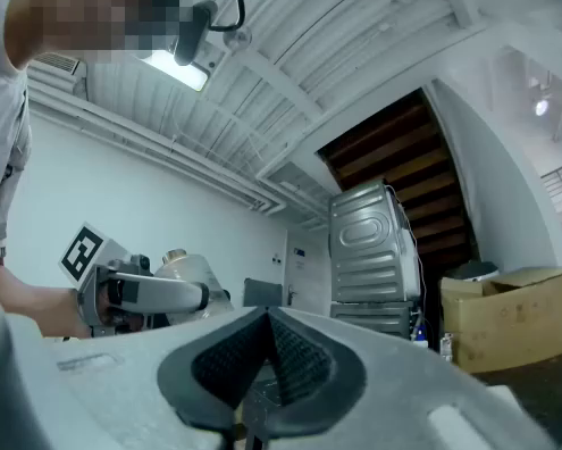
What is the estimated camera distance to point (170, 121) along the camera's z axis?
1.663 m

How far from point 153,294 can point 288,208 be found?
336.0 centimetres

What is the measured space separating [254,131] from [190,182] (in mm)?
1153

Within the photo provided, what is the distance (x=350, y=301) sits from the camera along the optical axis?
3.372 ft

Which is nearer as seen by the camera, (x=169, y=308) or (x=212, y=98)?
(x=169, y=308)

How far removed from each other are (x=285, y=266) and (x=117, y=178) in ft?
9.097

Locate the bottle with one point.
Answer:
(183, 267)

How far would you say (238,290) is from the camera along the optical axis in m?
2.185

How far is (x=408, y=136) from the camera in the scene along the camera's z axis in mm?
1436

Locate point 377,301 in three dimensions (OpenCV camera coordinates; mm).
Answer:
(572, 452, 905)

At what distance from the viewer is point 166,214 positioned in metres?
1.844

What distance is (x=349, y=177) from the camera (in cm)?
196.6

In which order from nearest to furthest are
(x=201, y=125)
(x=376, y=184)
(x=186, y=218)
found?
(x=376, y=184) < (x=201, y=125) < (x=186, y=218)

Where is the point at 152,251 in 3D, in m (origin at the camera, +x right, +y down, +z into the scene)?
(-1.433, 0.310, 1.627)

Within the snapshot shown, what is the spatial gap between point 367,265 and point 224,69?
2009 mm

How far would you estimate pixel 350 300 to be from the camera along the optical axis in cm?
103.3

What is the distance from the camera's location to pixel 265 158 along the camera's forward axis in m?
2.242

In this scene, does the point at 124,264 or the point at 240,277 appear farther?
the point at 240,277
